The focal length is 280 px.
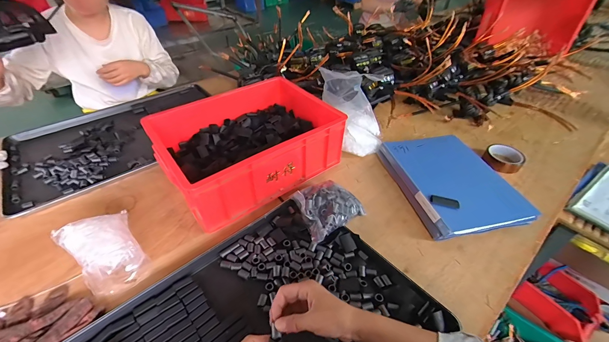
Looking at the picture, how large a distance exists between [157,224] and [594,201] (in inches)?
42.83

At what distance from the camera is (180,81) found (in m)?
2.487

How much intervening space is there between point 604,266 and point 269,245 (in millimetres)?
1185

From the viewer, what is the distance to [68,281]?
1.645 ft

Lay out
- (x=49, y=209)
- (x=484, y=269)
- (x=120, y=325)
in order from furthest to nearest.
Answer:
(x=49, y=209) > (x=484, y=269) > (x=120, y=325)

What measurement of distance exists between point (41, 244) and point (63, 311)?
0.188 m

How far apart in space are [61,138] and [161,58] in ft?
1.768

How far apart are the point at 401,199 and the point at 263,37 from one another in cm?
219.8

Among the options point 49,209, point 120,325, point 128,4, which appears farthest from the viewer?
point 128,4

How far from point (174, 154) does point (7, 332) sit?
428mm

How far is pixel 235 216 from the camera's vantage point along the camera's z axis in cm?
60.2

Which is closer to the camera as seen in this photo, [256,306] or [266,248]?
[256,306]

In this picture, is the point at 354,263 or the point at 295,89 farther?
the point at 295,89

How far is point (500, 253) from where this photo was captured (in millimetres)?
555

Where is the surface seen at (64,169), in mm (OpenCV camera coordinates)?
(-613, -5, 704)

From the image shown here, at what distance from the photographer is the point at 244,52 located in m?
2.326

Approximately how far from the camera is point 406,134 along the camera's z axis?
2.970 feet

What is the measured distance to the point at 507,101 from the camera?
102.3 cm

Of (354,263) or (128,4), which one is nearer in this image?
(354,263)

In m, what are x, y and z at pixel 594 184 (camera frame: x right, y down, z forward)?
(0.799, 0.037, 0.761)

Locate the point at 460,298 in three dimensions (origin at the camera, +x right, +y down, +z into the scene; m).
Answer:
(0.282, 0.229, 0.497)

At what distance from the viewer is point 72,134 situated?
0.834m

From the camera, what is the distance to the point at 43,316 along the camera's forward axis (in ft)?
1.465
